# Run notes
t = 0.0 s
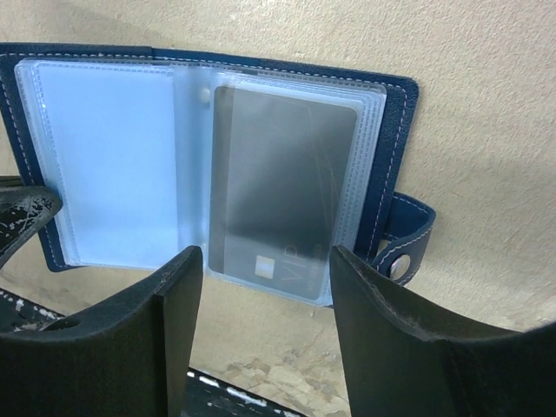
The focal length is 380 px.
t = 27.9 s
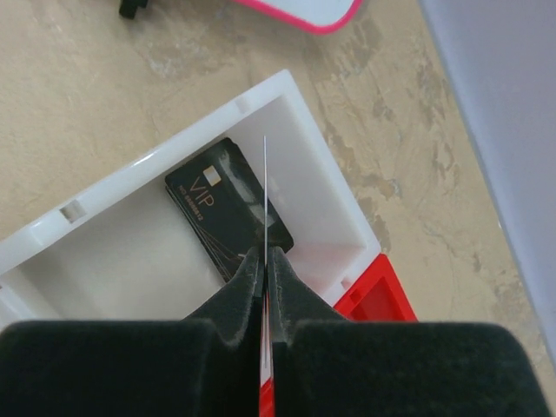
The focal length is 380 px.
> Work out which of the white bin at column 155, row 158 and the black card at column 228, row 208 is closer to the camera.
Going with the white bin.
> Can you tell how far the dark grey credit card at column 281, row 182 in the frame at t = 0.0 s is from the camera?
That's 15.1cm.
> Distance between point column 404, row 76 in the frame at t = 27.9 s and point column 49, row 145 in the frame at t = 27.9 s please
About 31.4cm, straight-line.
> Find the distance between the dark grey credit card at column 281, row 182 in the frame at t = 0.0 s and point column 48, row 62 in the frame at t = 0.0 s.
Straight line: 9.6cm.
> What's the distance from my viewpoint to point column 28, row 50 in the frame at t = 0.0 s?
Close to 13.1cm.
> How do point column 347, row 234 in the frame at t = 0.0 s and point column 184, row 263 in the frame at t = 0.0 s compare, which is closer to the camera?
It's point column 184, row 263 in the frame at t = 0.0 s.
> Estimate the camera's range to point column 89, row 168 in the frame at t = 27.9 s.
The depth is 21.3cm.
